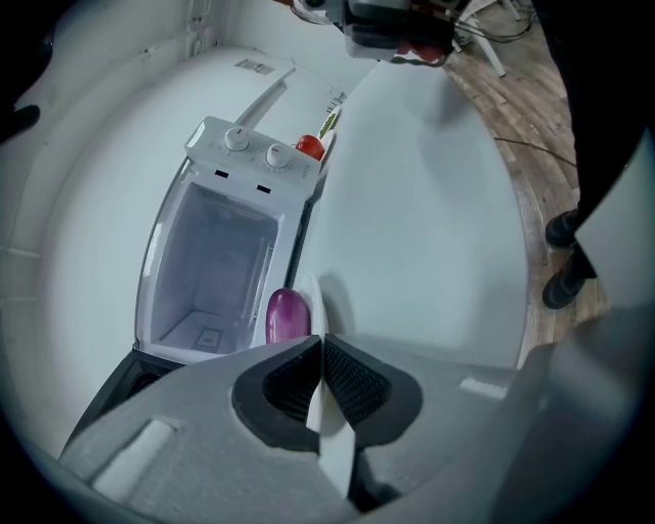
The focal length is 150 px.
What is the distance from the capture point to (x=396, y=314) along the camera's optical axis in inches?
3.64

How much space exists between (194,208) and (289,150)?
21.2 centimetres

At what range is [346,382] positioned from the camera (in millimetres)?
78

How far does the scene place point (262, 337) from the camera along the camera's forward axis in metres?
0.246

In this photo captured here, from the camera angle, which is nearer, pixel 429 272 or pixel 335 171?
pixel 429 272

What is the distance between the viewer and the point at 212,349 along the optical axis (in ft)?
0.892

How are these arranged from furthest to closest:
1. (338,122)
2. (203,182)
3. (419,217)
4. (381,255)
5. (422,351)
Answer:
1. (338,122)
2. (203,182)
3. (381,255)
4. (419,217)
5. (422,351)

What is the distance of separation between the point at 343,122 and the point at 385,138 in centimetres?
25.7

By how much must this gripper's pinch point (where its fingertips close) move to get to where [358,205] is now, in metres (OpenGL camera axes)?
(0.030, 0.115, -0.056)

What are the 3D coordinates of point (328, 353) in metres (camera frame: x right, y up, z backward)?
(0.002, -0.066, -0.099)

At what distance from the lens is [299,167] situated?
0.260m

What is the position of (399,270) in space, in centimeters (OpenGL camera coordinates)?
(5.2, -0.7, -10.0)

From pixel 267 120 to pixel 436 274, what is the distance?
2227mm

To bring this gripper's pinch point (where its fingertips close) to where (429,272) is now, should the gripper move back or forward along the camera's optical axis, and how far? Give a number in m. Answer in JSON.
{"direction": "back", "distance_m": 0.029}

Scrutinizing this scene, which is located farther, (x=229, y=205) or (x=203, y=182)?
(x=229, y=205)

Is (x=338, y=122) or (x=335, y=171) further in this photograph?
(x=338, y=122)

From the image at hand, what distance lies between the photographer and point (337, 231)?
193mm

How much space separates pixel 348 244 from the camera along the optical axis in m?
0.164

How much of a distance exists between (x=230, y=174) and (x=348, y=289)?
0.273 meters

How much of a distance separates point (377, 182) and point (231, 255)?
1.592 feet

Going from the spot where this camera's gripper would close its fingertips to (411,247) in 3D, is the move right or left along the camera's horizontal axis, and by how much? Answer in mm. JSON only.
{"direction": "right", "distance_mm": 51}

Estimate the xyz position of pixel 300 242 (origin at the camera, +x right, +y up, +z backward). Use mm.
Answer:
(-49, 37, -311)

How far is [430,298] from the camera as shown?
77 millimetres

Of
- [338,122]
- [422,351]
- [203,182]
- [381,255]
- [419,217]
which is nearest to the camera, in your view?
[422,351]

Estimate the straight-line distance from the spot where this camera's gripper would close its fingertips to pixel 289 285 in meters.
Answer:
0.198

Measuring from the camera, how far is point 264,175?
24.1cm
